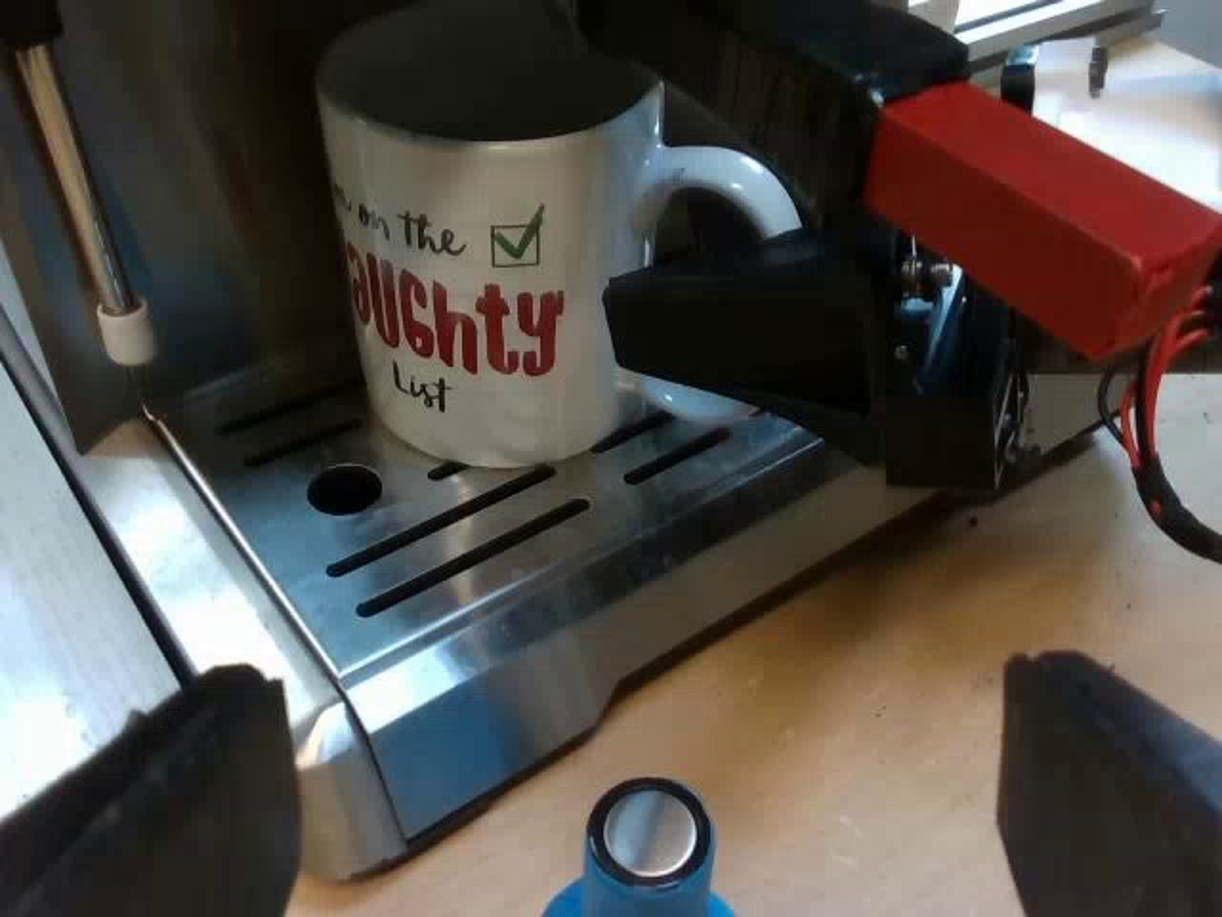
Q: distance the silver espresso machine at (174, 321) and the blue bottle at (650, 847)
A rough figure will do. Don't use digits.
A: nineteen centimetres
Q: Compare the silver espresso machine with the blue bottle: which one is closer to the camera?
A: the blue bottle
